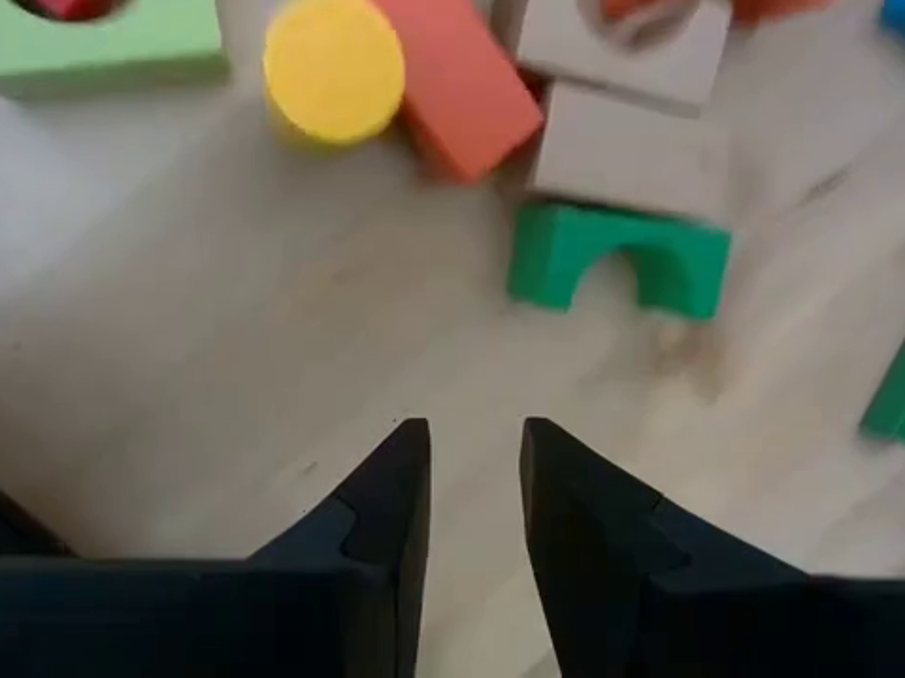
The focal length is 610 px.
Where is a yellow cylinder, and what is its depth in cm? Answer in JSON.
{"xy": [334, 70], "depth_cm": 12.4}
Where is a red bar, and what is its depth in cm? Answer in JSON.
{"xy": [451, 85], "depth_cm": 15.9}
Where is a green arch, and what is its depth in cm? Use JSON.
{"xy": [675, 266], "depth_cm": 19.0}
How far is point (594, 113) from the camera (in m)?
0.169
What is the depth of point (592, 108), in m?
0.169
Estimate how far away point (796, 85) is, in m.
0.212
